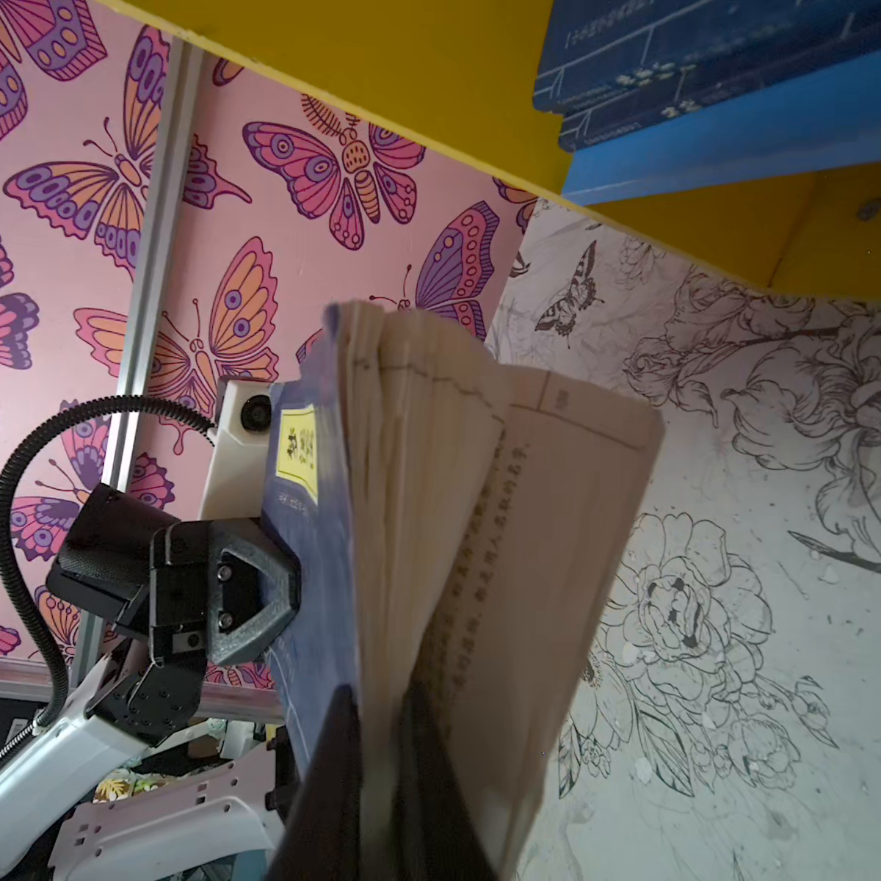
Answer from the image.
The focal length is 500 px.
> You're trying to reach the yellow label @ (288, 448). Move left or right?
left
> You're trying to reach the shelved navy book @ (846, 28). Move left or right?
right
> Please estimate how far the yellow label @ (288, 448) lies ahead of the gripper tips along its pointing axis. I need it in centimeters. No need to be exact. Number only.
13
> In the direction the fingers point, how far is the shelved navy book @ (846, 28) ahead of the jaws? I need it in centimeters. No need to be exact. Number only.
7
